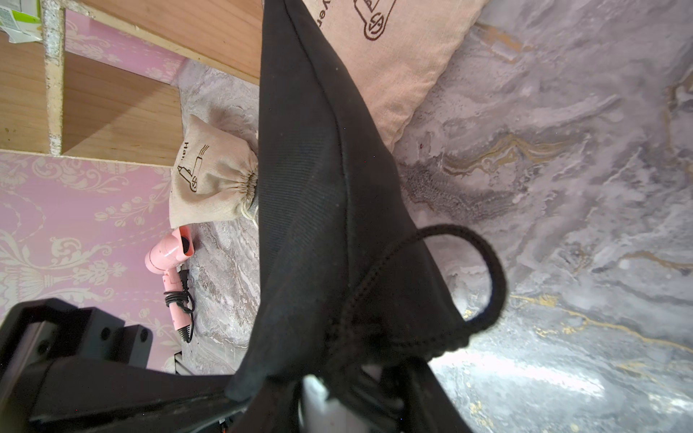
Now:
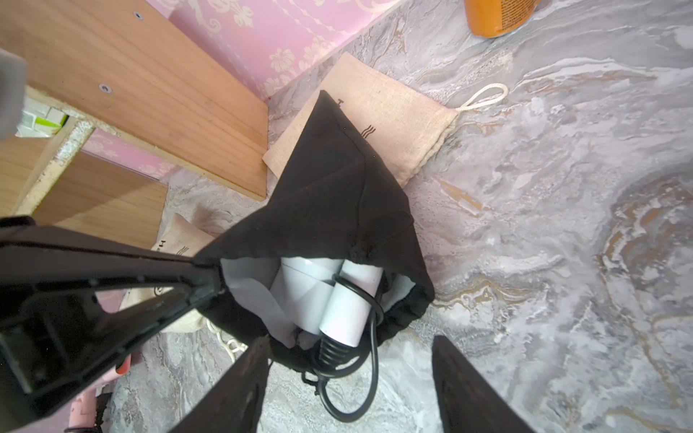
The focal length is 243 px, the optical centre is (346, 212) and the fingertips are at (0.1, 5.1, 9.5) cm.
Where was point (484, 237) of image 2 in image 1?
[518, 88]
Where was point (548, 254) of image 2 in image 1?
[599, 96]
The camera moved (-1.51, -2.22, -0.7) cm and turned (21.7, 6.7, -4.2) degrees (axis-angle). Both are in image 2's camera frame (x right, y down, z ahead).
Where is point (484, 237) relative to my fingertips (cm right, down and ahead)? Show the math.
Same point in image 1: (518, 88)
Lens distortion: small, but non-square pixels can throw off triangulation
Depth ≈ 20.8 cm
Right of the camera = (x − centre x) × depth / focal length = (484 − 346) × 20.8 / 243 = 11.8 cm
Down from the camera = (y − centre y) × depth / focal length = (237 − 212) × 20.8 / 243 = 2.1 cm
From the fingertips = (right, down, depth) − fingertips = (11.8, 2.1, 20.8) − (0.1, 5.1, 9.5) = (11.7, -3.0, 11.3) cm
Is that point where the fingertips would close? no
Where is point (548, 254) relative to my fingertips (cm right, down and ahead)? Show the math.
Same point in image 1: (599, 96)
Lens distortion: small, but non-square pixels can throw off triangulation
Depth ≈ 18.2 cm
Right of the camera ≈ 15.1 cm
Down from the camera ≈ 2.9 cm
From the fingertips = (right, down, depth) − fingertips = (15.1, 2.9, 18.2) − (0.1, 5.1, 9.5) = (15.0, -2.2, 8.7) cm
Is that point where the fingertips would close? no
